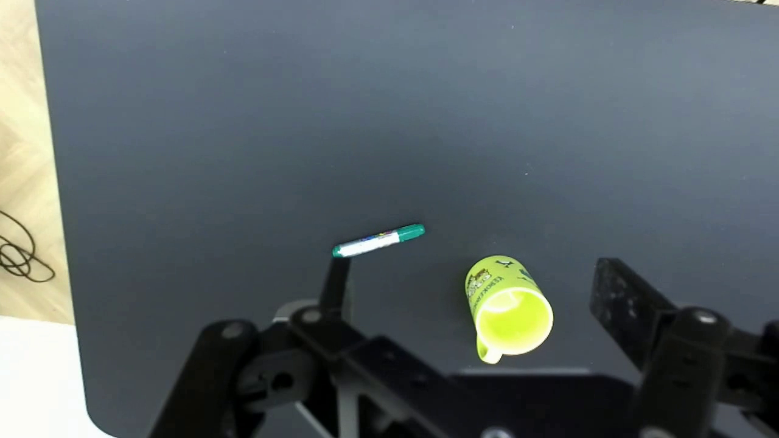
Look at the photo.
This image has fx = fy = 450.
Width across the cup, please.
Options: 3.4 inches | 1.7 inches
3.4 inches
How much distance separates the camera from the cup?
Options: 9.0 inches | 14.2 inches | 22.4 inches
22.4 inches
